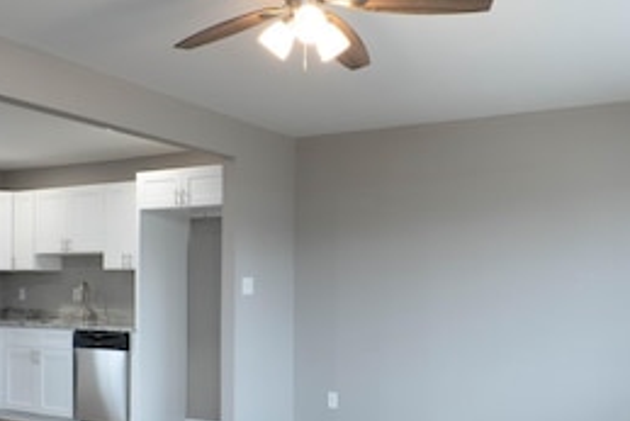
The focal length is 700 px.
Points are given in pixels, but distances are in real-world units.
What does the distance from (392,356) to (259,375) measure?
1.03m

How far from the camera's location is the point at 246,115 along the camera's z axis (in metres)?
5.08

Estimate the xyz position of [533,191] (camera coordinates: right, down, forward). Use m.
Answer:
(1.50, -0.12, 4.79)

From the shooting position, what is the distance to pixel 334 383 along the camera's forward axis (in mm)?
5453

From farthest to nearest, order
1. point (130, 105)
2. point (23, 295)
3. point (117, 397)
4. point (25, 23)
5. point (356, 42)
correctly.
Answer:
point (23, 295)
point (117, 397)
point (130, 105)
point (25, 23)
point (356, 42)

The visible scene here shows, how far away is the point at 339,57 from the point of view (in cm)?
293

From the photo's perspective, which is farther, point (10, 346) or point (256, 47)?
point (10, 346)

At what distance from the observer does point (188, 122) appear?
4713 millimetres

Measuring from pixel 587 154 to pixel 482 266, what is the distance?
1013 millimetres

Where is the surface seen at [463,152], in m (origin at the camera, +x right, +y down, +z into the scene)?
(1.07, -0.40, 5.08)

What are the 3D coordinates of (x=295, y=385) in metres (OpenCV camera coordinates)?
(-0.15, 1.44, 5.63)

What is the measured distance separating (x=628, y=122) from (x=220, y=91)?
8.55 feet

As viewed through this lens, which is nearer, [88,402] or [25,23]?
[25,23]

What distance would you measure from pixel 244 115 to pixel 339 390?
221 centimetres

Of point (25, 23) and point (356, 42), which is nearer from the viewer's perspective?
point (356, 42)

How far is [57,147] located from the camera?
6.25 meters

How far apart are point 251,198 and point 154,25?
2108 millimetres

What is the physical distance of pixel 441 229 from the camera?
201 inches

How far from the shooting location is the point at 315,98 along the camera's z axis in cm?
461

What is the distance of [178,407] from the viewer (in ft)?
19.9

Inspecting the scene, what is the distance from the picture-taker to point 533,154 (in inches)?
190

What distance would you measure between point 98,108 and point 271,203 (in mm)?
1782

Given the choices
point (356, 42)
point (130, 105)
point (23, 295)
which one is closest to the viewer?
point (356, 42)
